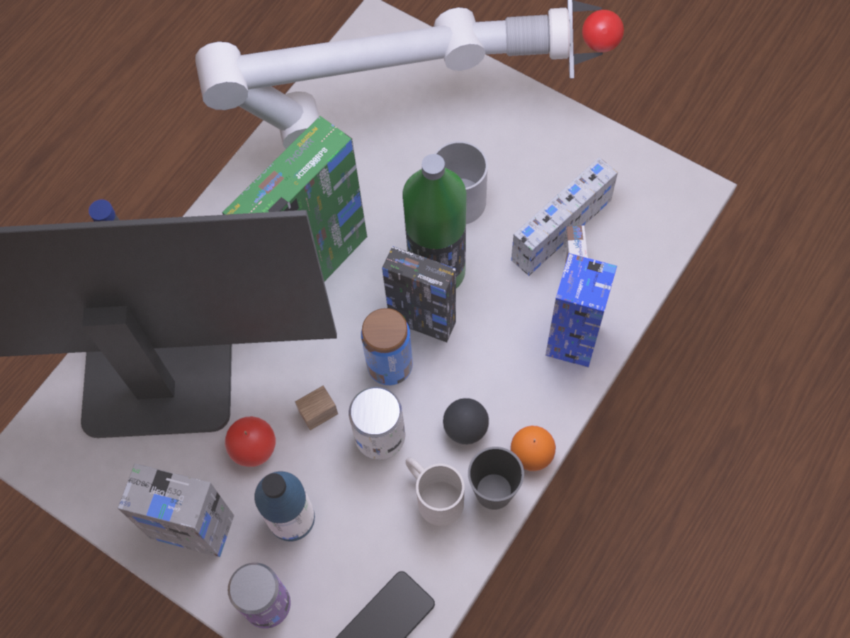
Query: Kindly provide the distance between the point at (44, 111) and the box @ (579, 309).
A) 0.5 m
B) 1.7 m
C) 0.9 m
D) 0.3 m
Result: B
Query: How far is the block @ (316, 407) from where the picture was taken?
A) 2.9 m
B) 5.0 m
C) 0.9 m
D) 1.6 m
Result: D
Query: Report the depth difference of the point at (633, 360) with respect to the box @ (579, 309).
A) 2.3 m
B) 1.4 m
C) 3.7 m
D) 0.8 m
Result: D
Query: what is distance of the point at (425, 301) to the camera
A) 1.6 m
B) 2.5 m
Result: A
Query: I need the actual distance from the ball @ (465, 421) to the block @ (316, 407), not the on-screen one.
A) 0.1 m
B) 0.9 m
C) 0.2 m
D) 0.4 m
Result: C
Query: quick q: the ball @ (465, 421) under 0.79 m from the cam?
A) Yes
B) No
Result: B
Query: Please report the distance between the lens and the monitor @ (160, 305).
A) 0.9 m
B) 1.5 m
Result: B
